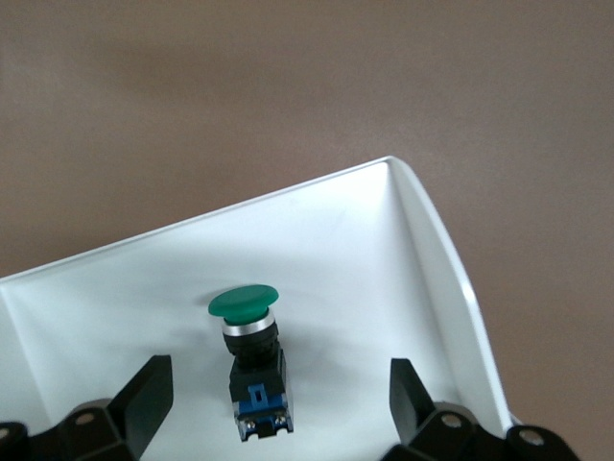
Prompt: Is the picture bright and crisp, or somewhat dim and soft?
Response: Somewhat dim and soft

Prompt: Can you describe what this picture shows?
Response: A push-button switch with a green cap lies in a white container on a plain brown surface, with two black gripper fingers at the bottom of the view.

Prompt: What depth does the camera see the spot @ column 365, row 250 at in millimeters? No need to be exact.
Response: Maybe 239 mm.

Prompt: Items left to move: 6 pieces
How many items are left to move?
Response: 6 pieces

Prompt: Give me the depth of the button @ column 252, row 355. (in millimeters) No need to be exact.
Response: Maybe 211 mm.

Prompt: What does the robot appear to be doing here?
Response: Probably picking up or placing an item

